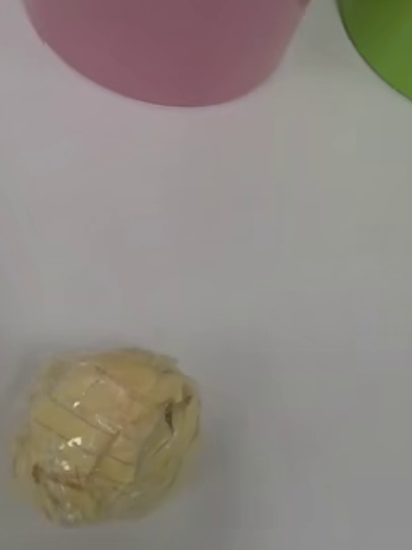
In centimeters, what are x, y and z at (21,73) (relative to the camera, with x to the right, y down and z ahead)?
(-9.0, -9.7, 31.5)

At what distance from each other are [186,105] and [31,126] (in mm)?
80

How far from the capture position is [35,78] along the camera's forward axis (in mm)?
316

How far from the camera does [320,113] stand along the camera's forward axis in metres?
0.356

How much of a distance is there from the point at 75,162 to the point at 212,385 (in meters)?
0.124

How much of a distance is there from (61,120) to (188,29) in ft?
0.243

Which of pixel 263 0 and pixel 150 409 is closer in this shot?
pixel 150 409

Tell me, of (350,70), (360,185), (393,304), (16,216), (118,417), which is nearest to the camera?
(118,417)

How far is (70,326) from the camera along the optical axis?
25.7cm

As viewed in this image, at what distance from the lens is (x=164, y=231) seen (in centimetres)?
29.3

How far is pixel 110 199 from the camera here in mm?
294

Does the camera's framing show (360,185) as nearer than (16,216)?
No

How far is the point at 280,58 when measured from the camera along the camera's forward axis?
1.152 ft

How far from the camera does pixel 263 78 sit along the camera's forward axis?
34.8cm

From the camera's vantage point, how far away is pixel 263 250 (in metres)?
0.302

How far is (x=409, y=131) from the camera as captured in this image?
369 millimetres

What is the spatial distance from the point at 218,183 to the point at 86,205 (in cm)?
6.7

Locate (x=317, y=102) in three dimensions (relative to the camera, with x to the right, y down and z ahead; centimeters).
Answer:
(6.3, -9.7, 36.0)

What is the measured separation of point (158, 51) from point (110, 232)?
8.7 cm

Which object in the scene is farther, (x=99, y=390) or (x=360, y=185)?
(x=360, y=185)

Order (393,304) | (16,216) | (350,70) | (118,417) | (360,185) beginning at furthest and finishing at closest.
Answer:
(350,70), (360,185), (393,304), (16,216), (118,417)

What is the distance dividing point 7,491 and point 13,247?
0.103m

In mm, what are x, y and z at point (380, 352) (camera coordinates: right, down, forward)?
(82, 36, 289)
